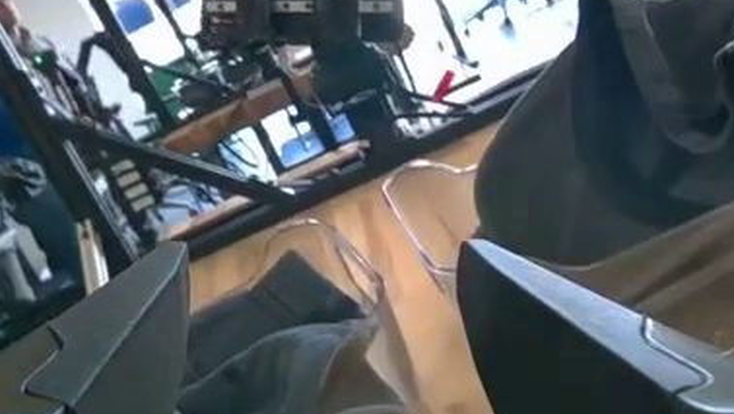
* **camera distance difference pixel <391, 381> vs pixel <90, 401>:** 27.5cm
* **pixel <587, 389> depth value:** 7.7cm
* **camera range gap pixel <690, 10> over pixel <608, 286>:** 7.7cm
